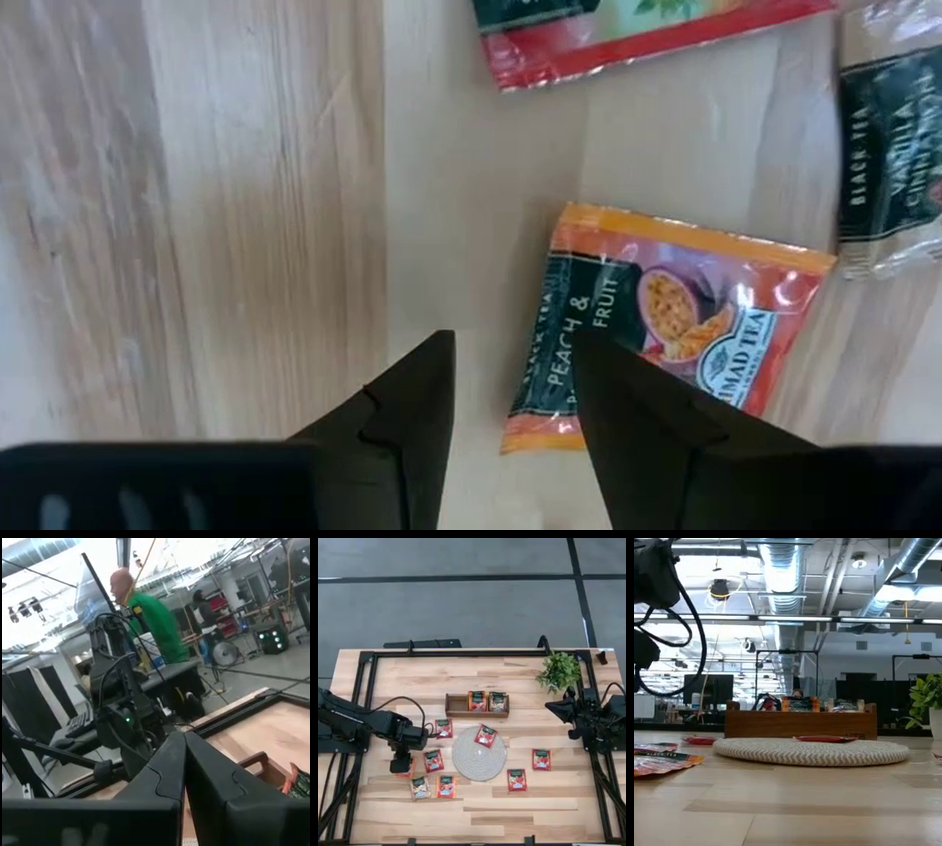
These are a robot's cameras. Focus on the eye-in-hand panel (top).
Should the hand be moved left or right to match up with the orange peach sachet at <670, 319>?
1) left
2) right
Answer: 2
How far ahead of the fingertips is the orange peach sachet at <670, 319>, measured along the gripper's pointing direction?
Answer: 0.011 metres
